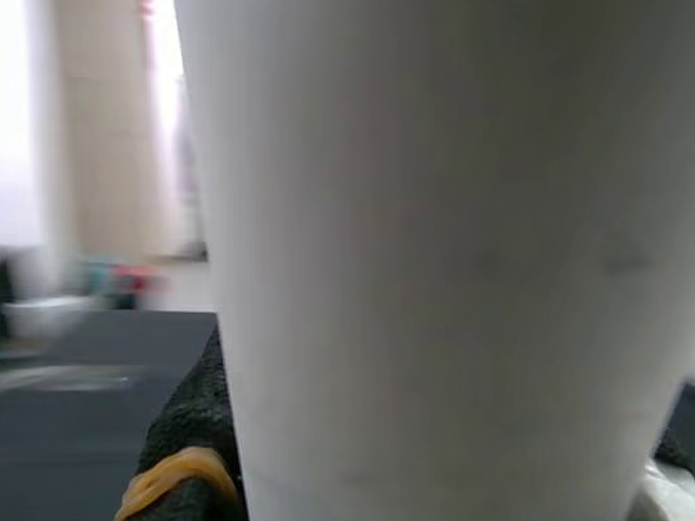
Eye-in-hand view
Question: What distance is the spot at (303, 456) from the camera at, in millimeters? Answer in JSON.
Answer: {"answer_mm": 62}

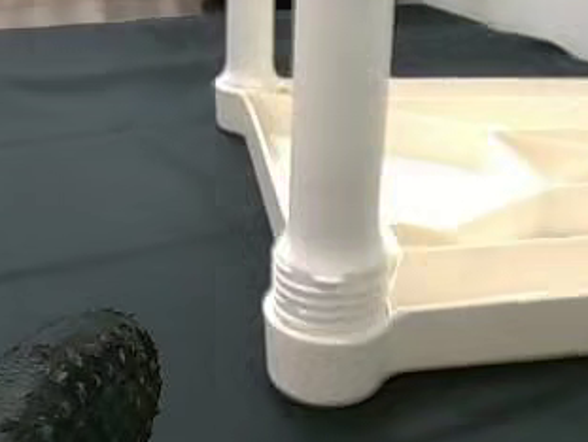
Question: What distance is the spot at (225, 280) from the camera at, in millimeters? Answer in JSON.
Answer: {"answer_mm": 408}

